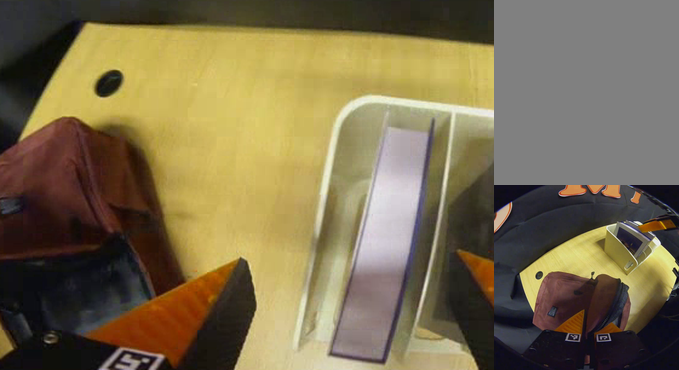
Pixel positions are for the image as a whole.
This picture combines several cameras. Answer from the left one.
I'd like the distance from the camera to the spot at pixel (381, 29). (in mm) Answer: I'd estimate 446 millimeters.
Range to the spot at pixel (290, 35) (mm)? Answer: Maybe 529 millimeters.
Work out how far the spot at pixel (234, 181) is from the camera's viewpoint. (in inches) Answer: It's roughly 18.9 inches from the lens.
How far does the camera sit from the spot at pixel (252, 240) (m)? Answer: Its depth is about 0.450 meters.
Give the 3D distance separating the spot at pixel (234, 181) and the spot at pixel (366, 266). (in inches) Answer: Looks like 12.0 inches.
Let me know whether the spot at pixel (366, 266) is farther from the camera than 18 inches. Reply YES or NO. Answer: NO
